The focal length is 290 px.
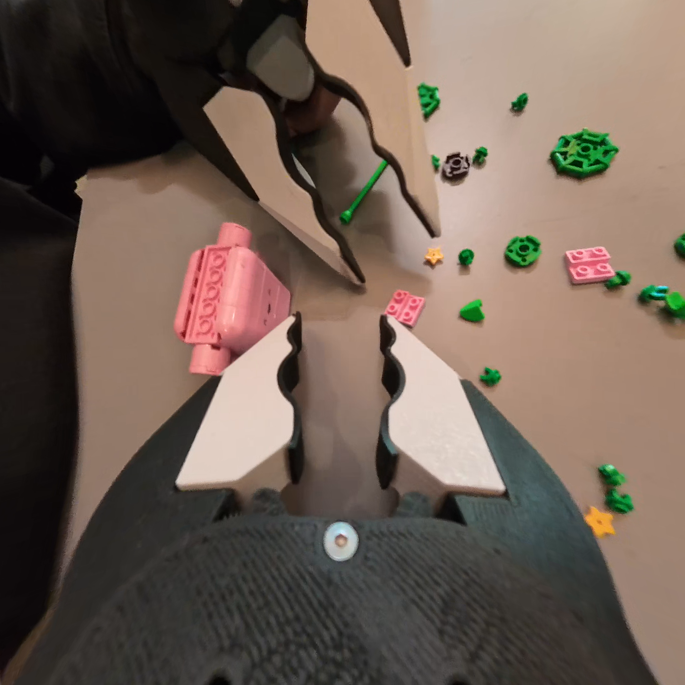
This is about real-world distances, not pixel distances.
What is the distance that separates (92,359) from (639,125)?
0.356m

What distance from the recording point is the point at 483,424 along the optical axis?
0.252 feet

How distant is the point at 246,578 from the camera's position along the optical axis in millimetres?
45

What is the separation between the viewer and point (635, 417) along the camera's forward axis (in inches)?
4.73

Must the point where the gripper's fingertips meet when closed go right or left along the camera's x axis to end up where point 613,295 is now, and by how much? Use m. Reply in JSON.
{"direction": "right", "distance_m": 0.127}

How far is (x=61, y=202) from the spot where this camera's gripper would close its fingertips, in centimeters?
33.6

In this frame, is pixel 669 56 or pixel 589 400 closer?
pixel 589 400

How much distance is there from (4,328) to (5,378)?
3.3 centimetres

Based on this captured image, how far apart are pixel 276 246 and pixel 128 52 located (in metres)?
0.150

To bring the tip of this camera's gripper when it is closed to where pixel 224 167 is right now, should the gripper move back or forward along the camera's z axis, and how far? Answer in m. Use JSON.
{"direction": "back", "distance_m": 0.021}

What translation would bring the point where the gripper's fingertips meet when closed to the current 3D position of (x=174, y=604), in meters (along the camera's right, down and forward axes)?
(-0.025, 0.053, -0.110)

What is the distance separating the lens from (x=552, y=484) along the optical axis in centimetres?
6.3

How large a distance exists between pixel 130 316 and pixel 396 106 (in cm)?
20.3

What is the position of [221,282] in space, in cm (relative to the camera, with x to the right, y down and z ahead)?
(-5.5, -2.7, 13.2)

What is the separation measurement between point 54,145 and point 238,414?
321mm

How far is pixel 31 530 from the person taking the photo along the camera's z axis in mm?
153

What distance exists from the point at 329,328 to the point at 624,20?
10.15 inches

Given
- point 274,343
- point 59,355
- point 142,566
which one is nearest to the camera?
point 142,566

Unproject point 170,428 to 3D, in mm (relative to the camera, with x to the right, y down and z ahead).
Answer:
(-45, 22, 75)

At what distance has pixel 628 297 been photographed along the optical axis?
0.437ft

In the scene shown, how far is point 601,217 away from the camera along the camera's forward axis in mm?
146

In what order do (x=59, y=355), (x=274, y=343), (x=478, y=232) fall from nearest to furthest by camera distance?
1. (x=274, y=343)
2. (x=478, y=232)
3. (x=59, y=355)

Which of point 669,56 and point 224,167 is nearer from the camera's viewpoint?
point 224,167

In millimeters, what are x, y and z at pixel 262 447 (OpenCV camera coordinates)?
(-20, 26, 70)

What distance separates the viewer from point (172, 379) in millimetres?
177

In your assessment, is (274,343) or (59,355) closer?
(274,343)

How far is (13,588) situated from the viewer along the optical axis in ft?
0.465
